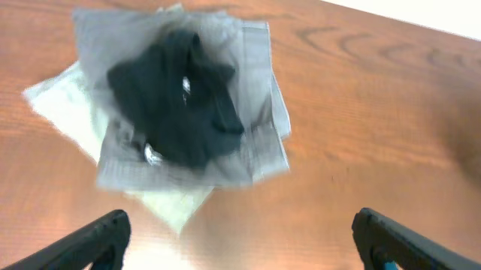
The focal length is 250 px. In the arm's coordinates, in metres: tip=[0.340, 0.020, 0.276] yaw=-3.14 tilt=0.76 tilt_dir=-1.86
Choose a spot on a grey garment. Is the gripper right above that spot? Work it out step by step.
Grey garment: at (116, 33)
Where the gripper would land: (190, 205)
Gap right in the picture ≈ -0.113 m
Gap up in the picture ≈ 0.210 m
Picture right, in the arm's axes = (cos(yaw), sin(yaw)) = (cos(-3.14), sin(-3.14)) = (-1.000, -0.002)
Picture up, in the arm's axes = (-sin(yaw), cos(yaw)) = (0.002, -1.000)
Move = gap right × picture right + gap up × picture up = -0.113 × (-1.000, -0.002) + 0.210 × (0.002, -1.000) = (0.113, -0.210) m
Target = tip + move = (0.340, 0.020) + (0.113, -0.210) = (0.453, -0.190) m
Length of the move = √(0.113² + (-0.210)²) = 0.238 m
Lined up (within 0.02 m)? 0.238 ≥ 0.02, so no
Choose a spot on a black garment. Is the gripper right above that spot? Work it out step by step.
Black garment: at (192, 128)
Where the gripper would land: (190, 205)
Gap right in the picture ≈ -0.009 m
Gap up in the picture ≈ 0.091 m
Picture right, in the arm's axes = (cos(yaw), sin(yaw)) = (cos(-3.14), sin(-3.14)) = (-1.000, -0.002)
Picture up, in the arm's axes = (-sin(yaw), cos(yaw)) = (0.002, -1.000)
Move = gap right × picture right + gap up × picture up = -0.009 × (-1.000, -0.002) + 0.091 × (0.002, -1.000) = (0.009, -0.091) m
Target = tip + move = (0.340, 0.020) + (0.009, -0.091) = (0.349, -0.071) m
Length of the move = √(0.009² + (-0.091)²) = 0.091 m
Lined up (within 0.02 m)? 0.091 ≥ 0.02, so no
